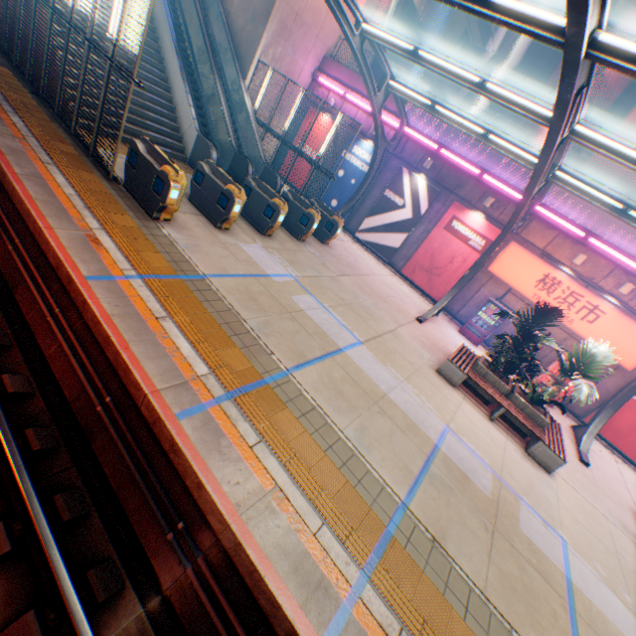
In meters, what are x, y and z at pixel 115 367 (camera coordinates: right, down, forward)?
(-3.03, 0.74, 4.76)

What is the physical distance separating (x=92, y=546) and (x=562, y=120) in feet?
35.7

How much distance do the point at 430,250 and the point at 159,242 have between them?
43.1 ft

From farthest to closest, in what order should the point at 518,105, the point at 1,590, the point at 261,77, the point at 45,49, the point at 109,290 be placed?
the point at 261,77 → the point at 45,49 → the point at 518,105 → the point at 109,290 → the point at 1,590

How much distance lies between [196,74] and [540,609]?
827 inches

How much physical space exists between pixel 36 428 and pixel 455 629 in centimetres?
609

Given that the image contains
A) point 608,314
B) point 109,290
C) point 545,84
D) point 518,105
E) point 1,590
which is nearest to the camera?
point 1,590

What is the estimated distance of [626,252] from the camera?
1246 centimetres

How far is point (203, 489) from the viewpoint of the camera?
12.6 ft

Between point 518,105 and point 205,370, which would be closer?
point 205,370

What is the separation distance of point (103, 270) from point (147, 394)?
2809 mm

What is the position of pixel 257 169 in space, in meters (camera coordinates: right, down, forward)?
(-3.05, -7.53, 16.12)

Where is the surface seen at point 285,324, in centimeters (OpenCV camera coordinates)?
(-76, 15, 751)

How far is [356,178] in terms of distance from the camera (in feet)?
59.6

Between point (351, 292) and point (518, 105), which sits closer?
point (518, 105)

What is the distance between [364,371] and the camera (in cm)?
776

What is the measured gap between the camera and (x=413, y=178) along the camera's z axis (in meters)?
16.4

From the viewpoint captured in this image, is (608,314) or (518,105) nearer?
(518,105)

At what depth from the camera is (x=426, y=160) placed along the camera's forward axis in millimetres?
15727

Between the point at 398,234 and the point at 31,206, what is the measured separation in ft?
49.3

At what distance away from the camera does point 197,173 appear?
32.5 ft

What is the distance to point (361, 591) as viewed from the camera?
3799mm

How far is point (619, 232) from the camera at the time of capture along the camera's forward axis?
1250cm
